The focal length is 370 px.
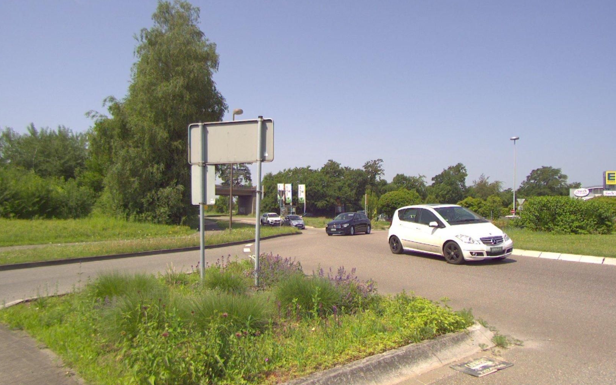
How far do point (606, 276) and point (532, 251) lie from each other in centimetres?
384

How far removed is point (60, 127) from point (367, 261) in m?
72.3

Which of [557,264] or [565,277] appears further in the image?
[557,264]

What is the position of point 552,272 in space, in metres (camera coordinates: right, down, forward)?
(5.26, 1.66, 8.19)

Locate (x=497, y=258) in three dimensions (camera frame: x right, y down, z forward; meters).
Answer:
(5.17, 1.74, 10.35)

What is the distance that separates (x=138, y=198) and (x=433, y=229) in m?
25.5

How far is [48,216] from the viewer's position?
23623 millimetres

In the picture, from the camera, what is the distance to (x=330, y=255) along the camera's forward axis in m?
11.4

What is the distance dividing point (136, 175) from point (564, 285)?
29.0m

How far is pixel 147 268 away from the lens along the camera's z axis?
906cm

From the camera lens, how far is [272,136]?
6.88 meters

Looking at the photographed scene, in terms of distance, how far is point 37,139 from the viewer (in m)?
61.5

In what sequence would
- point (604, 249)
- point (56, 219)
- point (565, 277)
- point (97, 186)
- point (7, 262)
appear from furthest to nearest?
point (97, 186) > point (56, 219) > point (604, 249) > point (7, 262) > point (565, 277)

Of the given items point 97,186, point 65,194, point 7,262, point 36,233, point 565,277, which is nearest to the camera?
point 565,277

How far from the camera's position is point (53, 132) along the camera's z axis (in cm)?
6460

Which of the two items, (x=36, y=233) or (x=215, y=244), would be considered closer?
(x=215, y=244)

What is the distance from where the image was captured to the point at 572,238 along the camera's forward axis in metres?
13.9

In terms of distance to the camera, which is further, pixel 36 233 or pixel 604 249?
pixel 36 233

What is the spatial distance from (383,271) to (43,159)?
7307 cm

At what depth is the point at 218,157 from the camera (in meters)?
7.14

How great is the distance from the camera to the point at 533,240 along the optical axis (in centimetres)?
1311

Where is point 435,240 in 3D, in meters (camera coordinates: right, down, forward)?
(3.55, 1.30, 10.56)

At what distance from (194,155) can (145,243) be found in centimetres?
796
